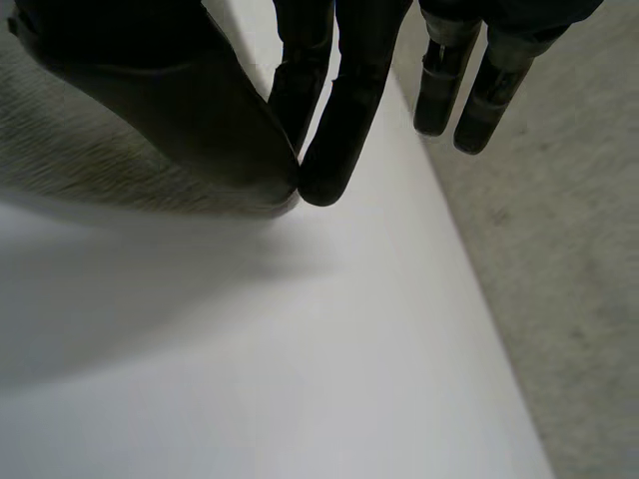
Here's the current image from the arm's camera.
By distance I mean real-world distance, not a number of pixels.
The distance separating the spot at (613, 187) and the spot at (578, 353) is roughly 9.7in.
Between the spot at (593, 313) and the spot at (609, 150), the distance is 9.2in.
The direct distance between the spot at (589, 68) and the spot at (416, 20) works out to 11.8in.
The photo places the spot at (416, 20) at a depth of 28.0in.
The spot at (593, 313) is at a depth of 22.1in.
